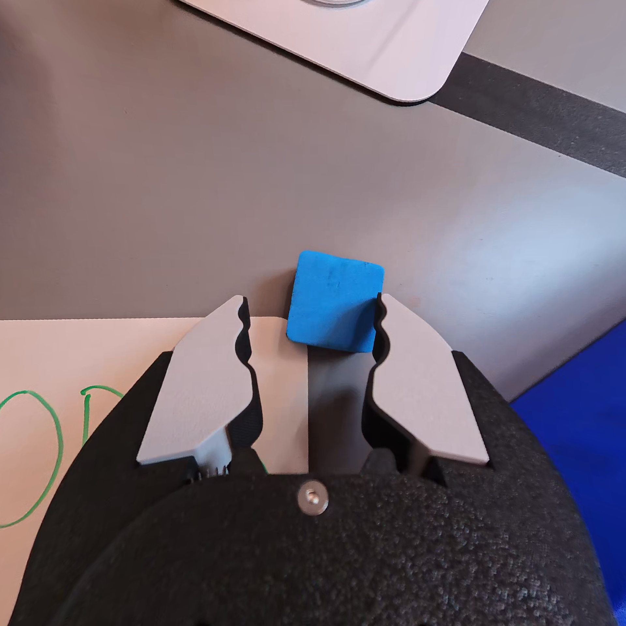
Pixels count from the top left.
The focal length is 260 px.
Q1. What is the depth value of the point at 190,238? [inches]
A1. 6.7in.

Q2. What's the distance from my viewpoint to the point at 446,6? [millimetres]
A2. 190mm.

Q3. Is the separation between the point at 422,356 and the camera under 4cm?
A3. No.

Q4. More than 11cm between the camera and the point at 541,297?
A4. Yes.

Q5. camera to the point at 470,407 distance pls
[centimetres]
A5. 7.1cm.

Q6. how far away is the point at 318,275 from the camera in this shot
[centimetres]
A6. 14.3cm.

